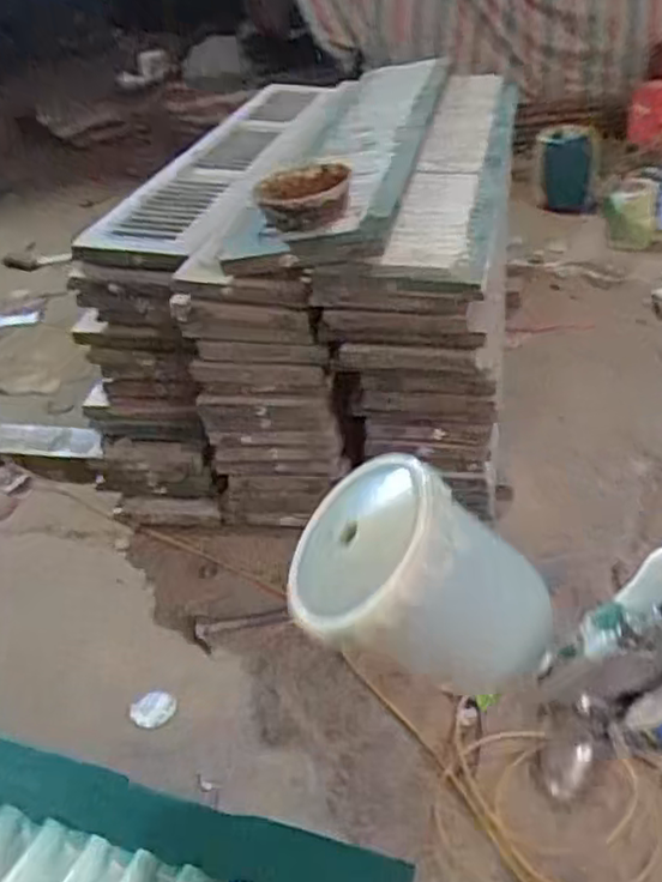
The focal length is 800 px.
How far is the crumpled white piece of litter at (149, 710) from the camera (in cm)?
161.6
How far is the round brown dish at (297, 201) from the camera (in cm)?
161.0
